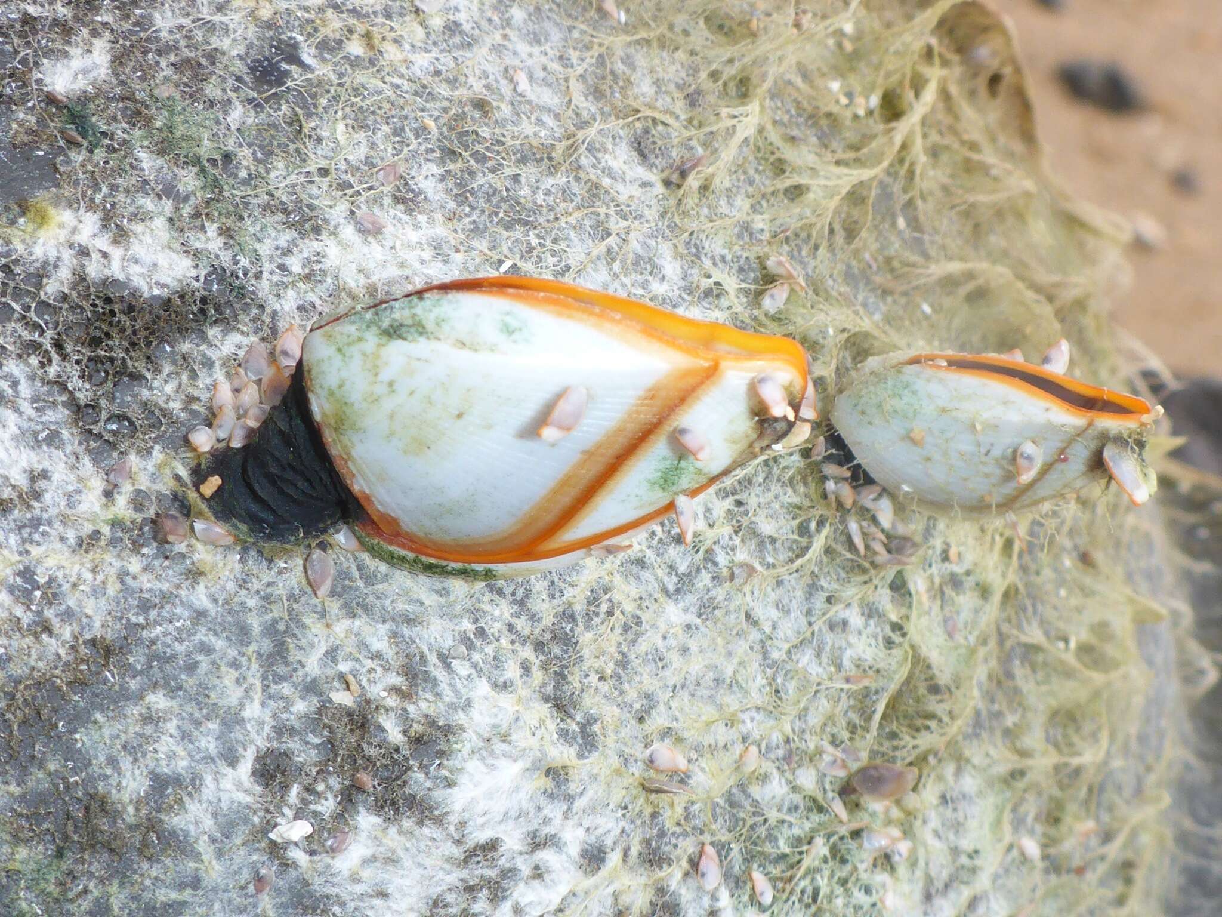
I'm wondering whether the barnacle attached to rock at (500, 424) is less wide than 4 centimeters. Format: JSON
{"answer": true}
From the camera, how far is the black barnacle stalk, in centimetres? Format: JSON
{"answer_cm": 10.5}
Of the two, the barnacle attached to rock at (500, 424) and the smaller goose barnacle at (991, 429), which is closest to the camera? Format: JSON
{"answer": "barnacle attached to rock"}
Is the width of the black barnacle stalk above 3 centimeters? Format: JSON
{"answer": false}
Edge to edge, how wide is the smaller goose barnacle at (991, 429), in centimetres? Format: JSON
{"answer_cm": 1.3}
